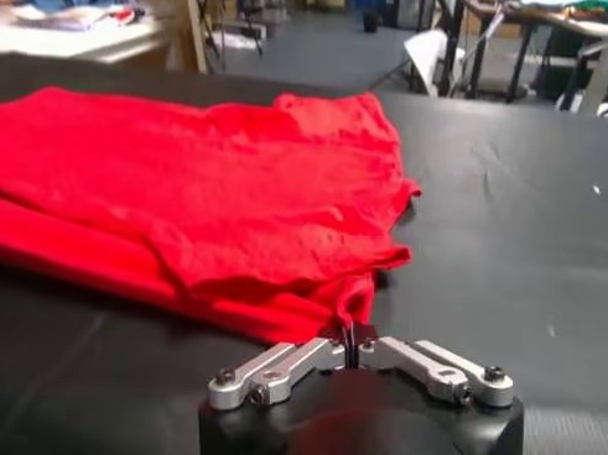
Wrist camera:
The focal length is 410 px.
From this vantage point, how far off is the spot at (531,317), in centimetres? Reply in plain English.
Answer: The spot at (531,317) sits 25.1 cm from the camera.
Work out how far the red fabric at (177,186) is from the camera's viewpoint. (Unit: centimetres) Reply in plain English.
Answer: From the lens, the red fabric at (177,186) is about 33.5 cm away.
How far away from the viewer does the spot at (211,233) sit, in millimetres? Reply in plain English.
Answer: The spot at (211,233) has a depth from the camera of 277 mm.
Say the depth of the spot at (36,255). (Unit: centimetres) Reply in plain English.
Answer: The z-distance from the camera to the spot at (36,255) is 26.5 cm.
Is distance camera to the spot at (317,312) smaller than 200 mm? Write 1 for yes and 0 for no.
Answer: 0
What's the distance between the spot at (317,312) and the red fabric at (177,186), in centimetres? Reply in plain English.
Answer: The red fabric at (177,186) lies at a distance from the spot at (317,312) of about 16.4 cm.
